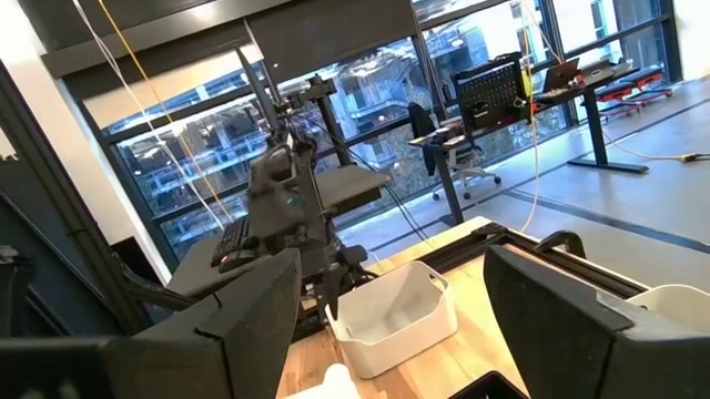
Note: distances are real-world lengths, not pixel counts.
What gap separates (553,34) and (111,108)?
4.707 m

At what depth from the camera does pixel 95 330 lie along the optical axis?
8.153 ft

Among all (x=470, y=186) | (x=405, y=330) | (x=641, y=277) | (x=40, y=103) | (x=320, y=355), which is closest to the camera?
(x=405, y=330)

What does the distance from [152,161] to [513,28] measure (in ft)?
13.202

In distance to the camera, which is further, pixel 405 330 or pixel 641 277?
pixel 641 277

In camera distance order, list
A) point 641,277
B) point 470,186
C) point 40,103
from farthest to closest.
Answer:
point 470,186, point 40,103, point 641,277

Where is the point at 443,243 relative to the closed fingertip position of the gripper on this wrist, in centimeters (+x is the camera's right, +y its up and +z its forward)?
(18.8, -8.9, 76.8)

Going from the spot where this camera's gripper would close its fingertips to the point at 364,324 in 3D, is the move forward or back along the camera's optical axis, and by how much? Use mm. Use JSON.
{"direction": "forward", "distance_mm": 560}

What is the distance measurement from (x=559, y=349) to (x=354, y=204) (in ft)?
3.496

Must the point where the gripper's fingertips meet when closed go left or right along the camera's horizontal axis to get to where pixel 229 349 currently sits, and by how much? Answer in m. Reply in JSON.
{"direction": "left", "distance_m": 0.033}

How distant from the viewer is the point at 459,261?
2.548ft

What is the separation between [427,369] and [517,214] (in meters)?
2.768

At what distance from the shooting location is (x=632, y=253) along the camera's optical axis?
2.032 meters

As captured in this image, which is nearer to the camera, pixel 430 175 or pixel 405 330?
pixel 405 330

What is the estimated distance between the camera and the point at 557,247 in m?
0.671

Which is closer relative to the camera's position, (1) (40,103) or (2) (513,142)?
(1) (40,103)

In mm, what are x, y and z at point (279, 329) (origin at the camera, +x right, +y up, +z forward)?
(-19, -30, 82)

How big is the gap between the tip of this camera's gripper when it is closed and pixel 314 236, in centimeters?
41.0

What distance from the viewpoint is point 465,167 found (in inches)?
149.39

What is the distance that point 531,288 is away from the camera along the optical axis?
0.080 meters

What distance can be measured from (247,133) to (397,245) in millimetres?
1837

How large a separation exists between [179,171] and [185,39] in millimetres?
1229

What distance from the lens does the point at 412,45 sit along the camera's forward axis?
3666 mm

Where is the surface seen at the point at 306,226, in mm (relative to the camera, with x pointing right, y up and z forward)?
(-78, -38, 506)

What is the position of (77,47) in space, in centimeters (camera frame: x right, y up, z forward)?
(-246.8, 131.9, 305.4)

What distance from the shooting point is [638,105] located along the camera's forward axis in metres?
4.272

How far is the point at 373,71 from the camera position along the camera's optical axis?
3649 millimetres
